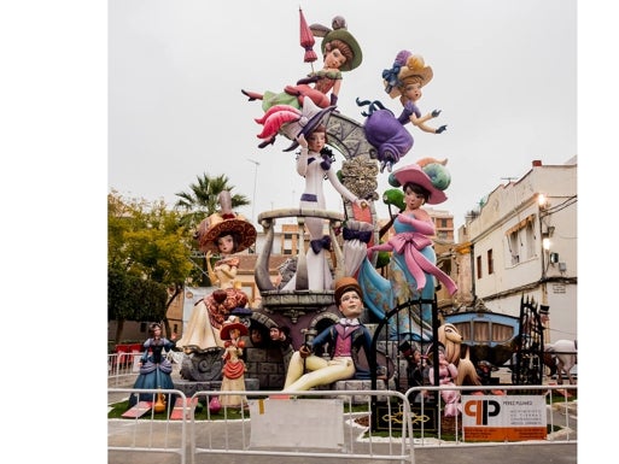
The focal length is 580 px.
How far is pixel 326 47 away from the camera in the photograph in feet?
40.1

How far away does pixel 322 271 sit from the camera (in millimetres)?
9818

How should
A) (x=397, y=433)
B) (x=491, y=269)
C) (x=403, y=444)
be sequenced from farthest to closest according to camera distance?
(x=491, y=269) > (x=397, y=433) > (x=403, y=444)

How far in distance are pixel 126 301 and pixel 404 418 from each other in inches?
670

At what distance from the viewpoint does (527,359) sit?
25.7ft

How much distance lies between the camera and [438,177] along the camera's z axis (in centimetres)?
963

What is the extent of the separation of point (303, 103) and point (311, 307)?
13.6ft

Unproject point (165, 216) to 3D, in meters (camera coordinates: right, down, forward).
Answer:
(-5.53, -0.61, 22.52)

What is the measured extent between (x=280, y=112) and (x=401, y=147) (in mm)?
2953

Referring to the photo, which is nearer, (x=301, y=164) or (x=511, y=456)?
(x=511, y=456)

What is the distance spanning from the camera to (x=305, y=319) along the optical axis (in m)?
9.19

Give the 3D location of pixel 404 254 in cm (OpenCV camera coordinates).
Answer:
(159, 38, 963)

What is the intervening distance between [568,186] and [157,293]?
14451mm

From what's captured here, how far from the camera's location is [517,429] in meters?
5.06

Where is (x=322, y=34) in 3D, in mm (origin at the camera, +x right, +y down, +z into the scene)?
(291, -4320, 12630)

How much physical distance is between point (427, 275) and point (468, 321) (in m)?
3.75

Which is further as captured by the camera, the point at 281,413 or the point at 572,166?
the point at 572,166

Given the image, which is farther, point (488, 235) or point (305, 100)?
point (488, 235)

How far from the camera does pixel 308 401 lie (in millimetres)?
4479

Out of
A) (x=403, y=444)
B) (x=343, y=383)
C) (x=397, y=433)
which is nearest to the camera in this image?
(x=403, y=444)

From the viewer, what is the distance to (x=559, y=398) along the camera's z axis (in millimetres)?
9889

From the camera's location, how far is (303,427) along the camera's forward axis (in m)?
4.49

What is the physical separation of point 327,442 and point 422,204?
5.95m
